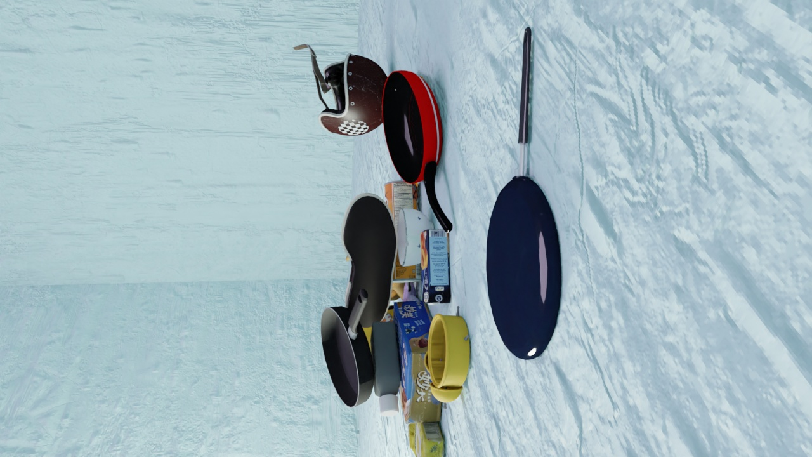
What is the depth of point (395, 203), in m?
1.23
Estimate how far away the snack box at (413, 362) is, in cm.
114.3
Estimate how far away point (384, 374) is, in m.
1.12
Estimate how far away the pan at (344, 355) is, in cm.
111.4
